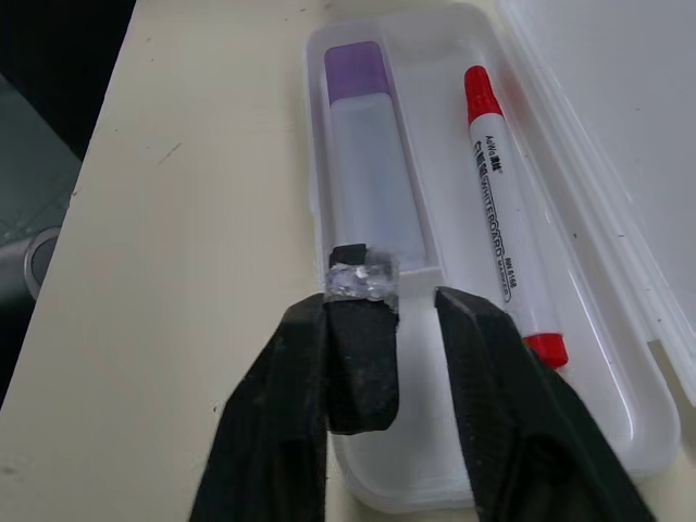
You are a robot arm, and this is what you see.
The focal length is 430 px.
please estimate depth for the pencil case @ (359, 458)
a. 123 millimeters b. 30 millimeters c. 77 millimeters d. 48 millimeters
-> a.
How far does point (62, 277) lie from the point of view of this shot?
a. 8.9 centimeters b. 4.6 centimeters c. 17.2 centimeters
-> c.
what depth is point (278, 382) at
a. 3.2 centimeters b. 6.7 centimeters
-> b.
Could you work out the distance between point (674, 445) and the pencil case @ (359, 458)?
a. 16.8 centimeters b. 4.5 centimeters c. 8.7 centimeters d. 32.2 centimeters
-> c.
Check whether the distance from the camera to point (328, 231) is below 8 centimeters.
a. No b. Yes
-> a.
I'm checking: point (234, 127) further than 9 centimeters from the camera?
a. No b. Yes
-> b.
